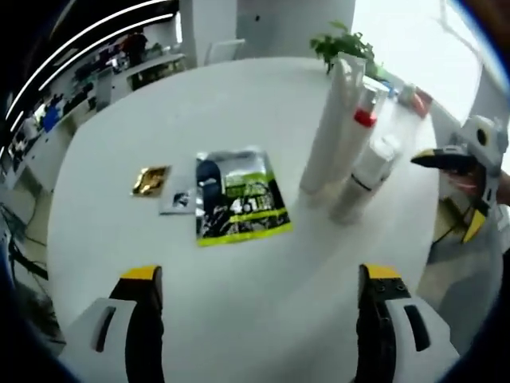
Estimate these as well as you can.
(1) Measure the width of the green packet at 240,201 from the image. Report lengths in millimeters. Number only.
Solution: 117
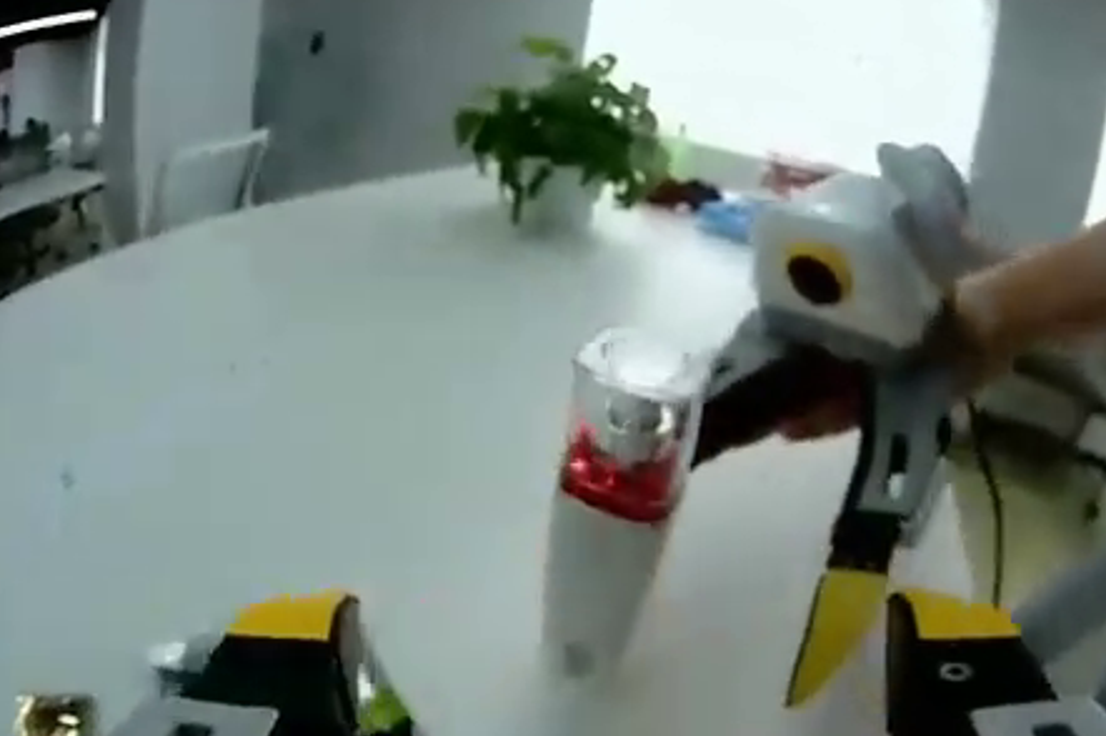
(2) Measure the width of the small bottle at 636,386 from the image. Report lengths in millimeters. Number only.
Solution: 38
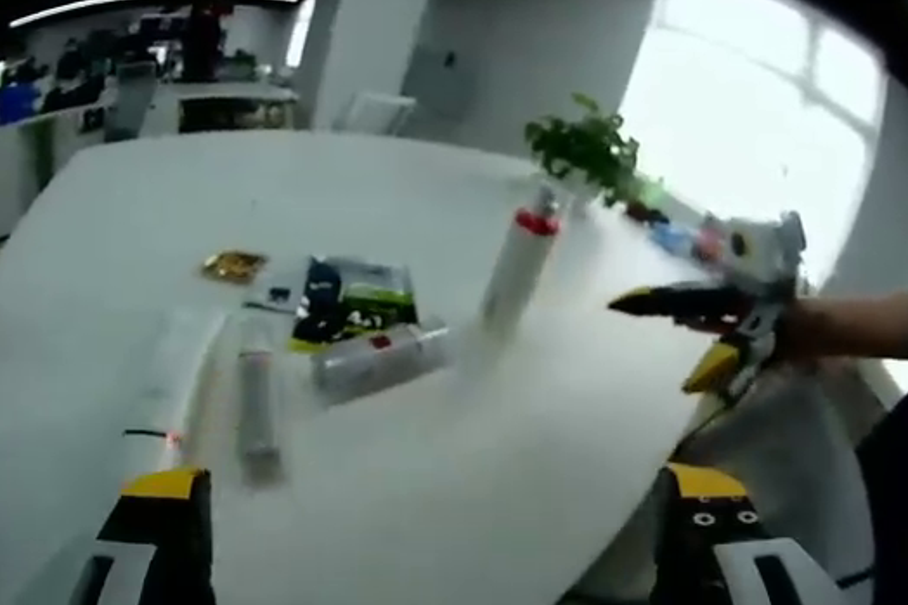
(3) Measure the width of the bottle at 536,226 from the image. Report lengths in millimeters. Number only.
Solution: 42
